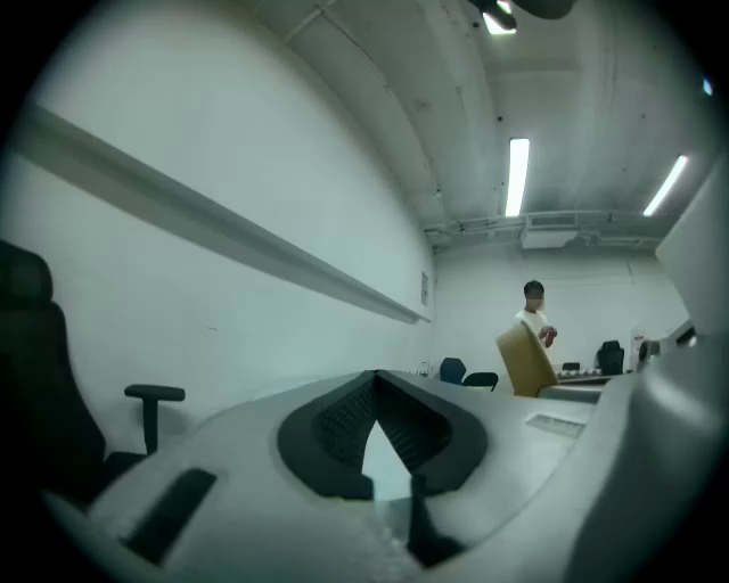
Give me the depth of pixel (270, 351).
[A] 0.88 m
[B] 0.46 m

A

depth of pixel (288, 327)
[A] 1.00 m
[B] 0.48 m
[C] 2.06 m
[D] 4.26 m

A

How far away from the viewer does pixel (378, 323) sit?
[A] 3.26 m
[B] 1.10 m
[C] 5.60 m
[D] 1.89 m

D

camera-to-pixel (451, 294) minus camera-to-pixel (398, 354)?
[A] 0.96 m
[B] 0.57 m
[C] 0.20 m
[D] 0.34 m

A

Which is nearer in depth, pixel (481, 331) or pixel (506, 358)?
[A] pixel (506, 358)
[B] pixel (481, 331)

A

